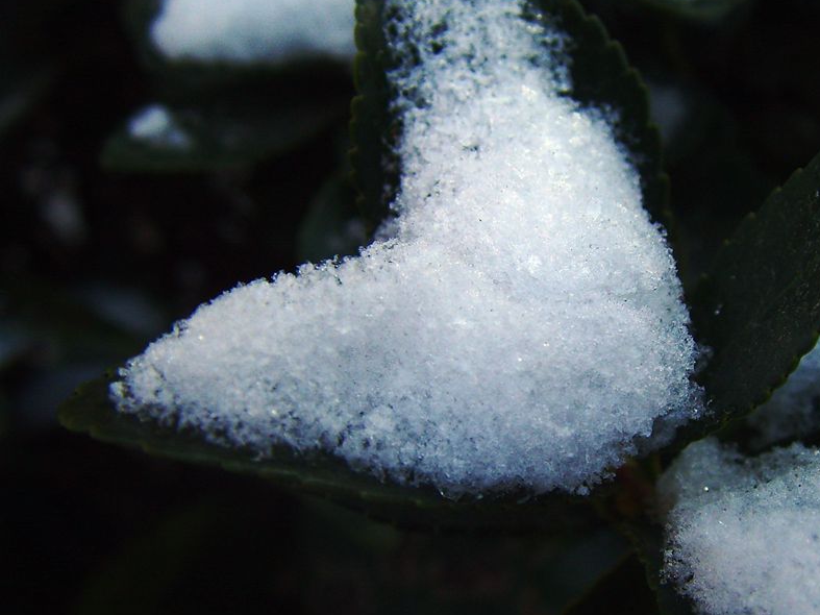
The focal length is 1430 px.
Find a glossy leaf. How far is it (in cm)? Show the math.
Pixel: (320, 471)
Endpoints: (59, 412), (589, 523)
Size in pixels = sqrt((589 - 59)**2 + (523 - 412)**2) = 541 px
True size ~ 4.0 cm
Distance = focal length * true size / size in pixels = 1430 * 4.0 / 541 = 10.6 cm
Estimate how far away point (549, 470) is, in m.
0.11
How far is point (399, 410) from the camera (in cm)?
10.9
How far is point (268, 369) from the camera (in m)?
0.11
